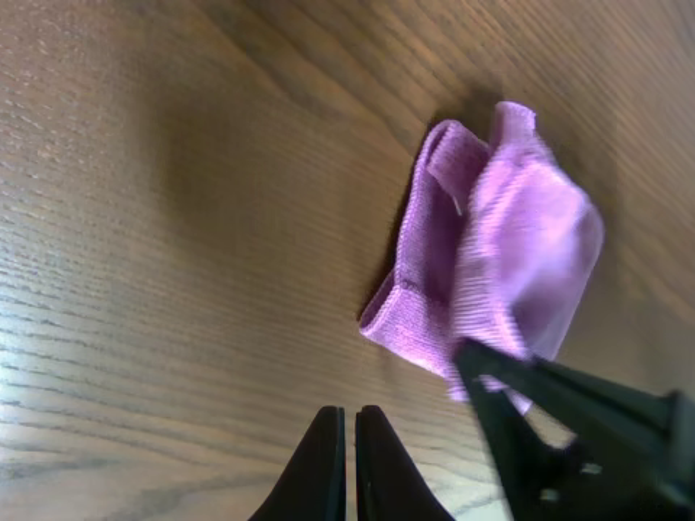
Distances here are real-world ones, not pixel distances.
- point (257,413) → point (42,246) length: 0.125 meters.
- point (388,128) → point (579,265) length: 0.142 meters.
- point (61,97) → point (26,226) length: 0.050 meters.
